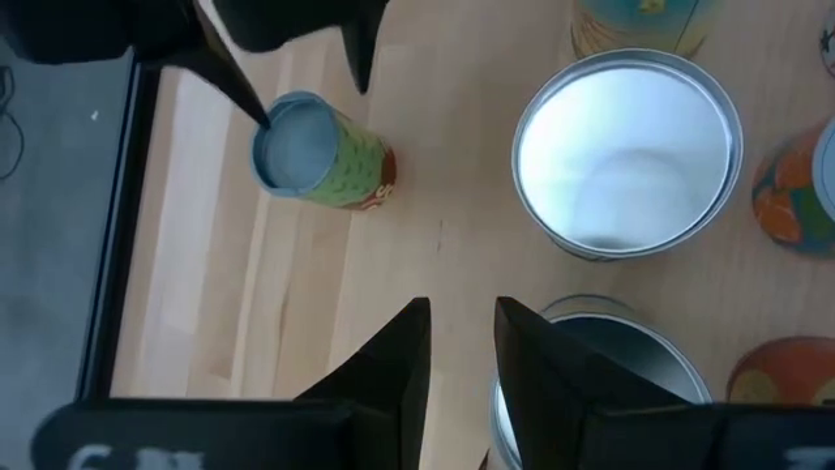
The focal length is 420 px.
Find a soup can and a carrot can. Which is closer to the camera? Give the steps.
Soup can: pixel (628, 157), depth ≈ 13.8 cm
Carrot can: pixel (792, 195), depth ≈ 16.9 cm
Compare the depths: 13.8 < 16.9
Answer: soup can
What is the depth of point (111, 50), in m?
0.16
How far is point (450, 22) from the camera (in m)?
0.31
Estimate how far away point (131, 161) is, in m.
0.41
